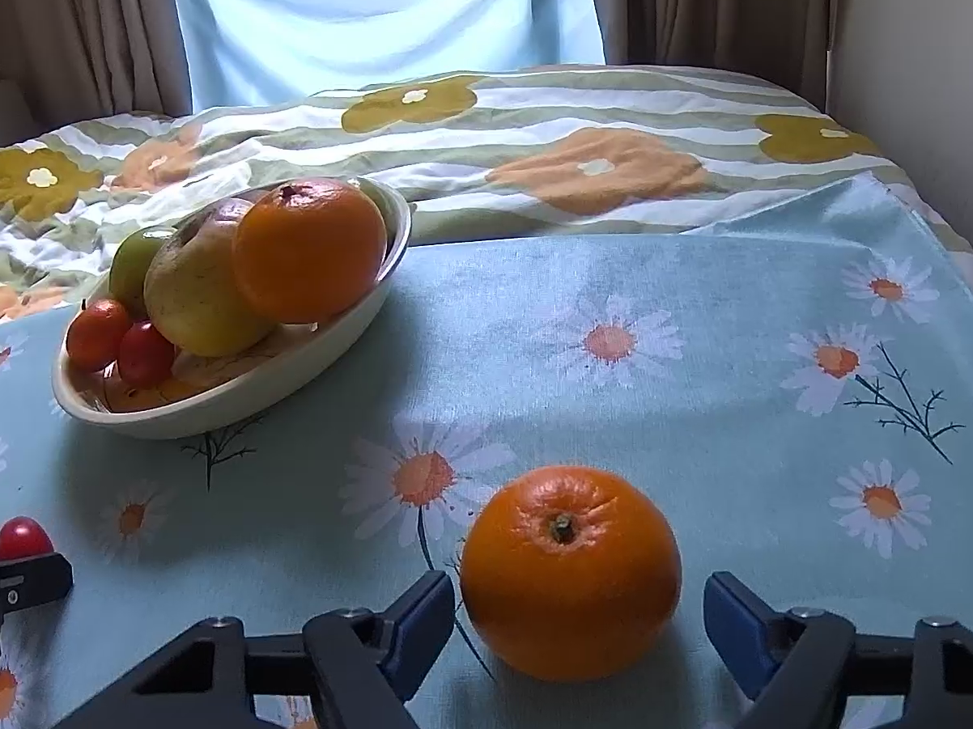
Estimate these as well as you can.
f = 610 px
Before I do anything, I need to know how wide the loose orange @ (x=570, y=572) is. 4.9 cm.
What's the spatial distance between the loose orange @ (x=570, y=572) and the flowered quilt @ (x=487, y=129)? 91.1 cm.
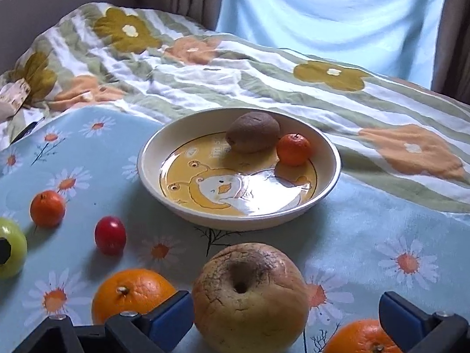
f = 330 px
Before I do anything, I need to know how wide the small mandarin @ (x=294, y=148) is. 3.6 cm.
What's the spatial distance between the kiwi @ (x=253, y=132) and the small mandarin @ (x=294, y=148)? 4.7 cm.
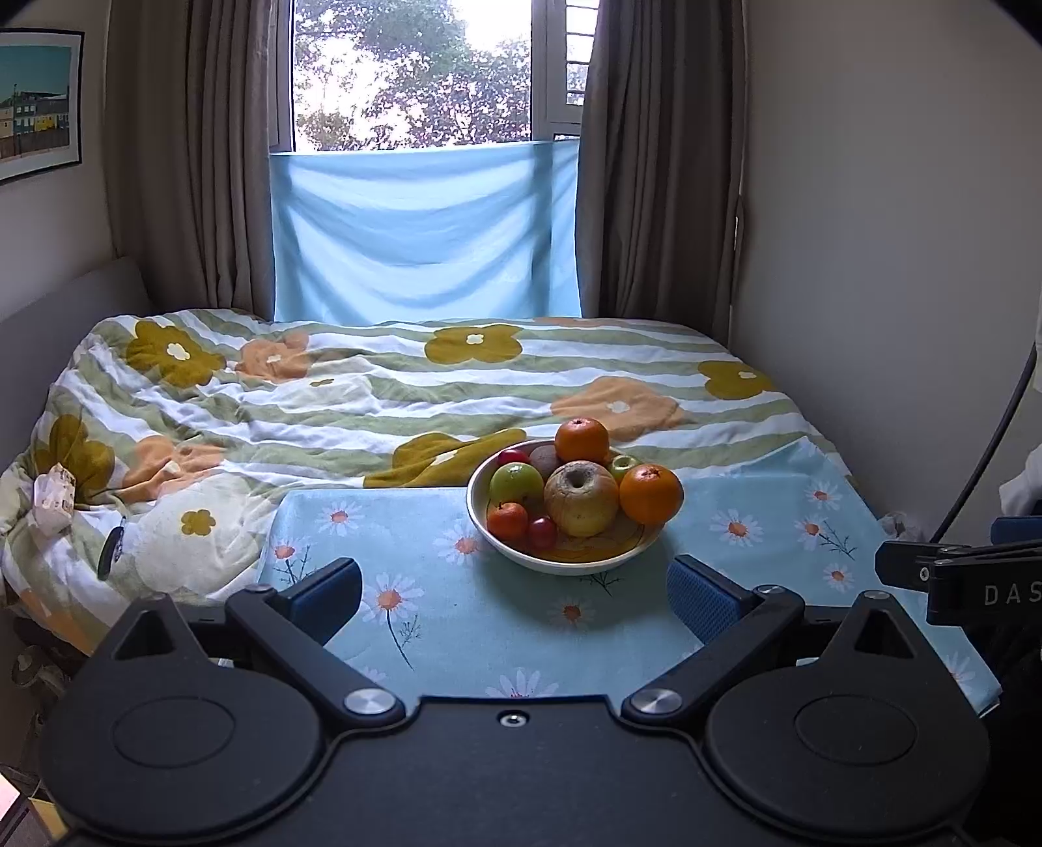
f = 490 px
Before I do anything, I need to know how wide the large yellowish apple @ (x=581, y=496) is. 6.9 cm.
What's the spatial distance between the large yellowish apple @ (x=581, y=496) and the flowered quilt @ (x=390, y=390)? 78.1 cm.
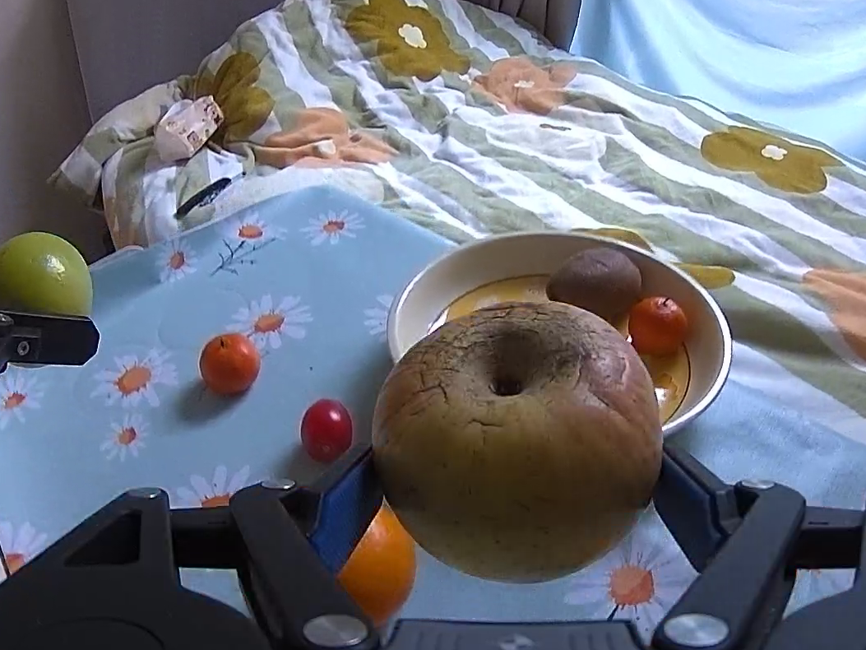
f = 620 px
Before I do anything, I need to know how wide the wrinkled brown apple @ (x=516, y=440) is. 5.8 cm.
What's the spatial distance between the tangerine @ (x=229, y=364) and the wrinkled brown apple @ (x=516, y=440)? 27.7 cm.
